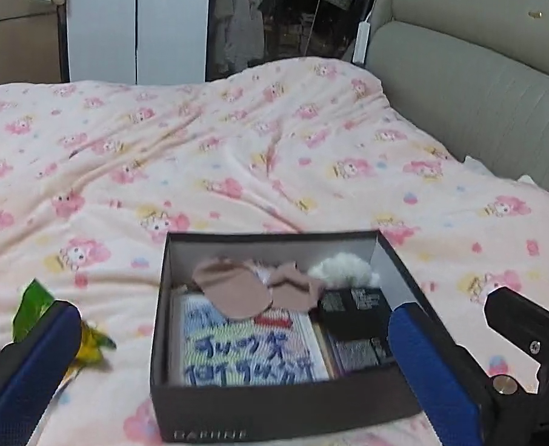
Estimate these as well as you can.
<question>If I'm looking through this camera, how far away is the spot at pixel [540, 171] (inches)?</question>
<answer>~25.4 in</answer>
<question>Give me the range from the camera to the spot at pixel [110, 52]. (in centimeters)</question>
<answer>~161.7 cm</answer>
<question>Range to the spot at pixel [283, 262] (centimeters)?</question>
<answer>~48.3 cm</answer>
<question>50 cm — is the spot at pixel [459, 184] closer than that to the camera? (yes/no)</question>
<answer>No</answer>
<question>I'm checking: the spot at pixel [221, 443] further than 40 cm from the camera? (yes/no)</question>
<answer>No</answer>
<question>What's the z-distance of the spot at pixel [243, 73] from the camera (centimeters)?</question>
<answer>~115.7 cm</answer>
